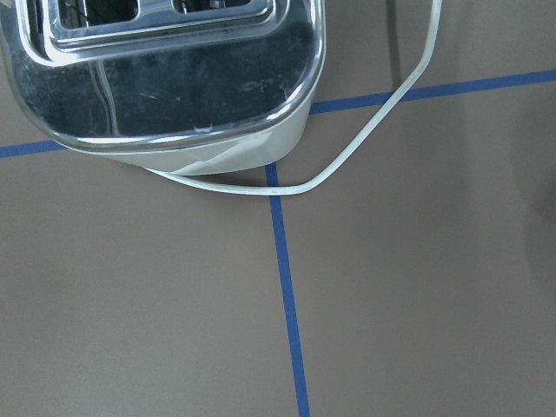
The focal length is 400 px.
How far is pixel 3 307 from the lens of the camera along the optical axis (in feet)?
1.221

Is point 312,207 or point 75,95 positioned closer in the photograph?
point 75,95

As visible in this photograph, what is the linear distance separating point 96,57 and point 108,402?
1.050 ft

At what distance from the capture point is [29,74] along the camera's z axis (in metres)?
0.184

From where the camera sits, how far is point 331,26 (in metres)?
0.362

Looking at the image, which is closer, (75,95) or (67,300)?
(75,95)

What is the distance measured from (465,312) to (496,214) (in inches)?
3.65

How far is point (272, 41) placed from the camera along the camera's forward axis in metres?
0.182

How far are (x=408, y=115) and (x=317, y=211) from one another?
0.118 m

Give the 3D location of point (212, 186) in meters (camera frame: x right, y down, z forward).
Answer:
(-0.058, -0.021, 0.359)

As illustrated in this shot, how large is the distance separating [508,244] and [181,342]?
309 millimetres

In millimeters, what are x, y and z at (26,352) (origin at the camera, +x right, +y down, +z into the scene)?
(-234, 132, 372)

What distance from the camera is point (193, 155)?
225 mm

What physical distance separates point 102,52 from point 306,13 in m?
0.095

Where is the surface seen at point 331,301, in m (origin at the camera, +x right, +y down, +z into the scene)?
(0.048, 0.083, 0.366)

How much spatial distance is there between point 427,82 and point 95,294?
0.358m

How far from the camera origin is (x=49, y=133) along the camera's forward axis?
18.8cm

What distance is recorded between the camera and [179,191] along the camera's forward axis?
0.367m

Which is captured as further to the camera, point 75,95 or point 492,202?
point 492,202

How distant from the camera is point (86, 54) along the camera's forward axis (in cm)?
18.4

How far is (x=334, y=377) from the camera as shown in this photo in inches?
14.43
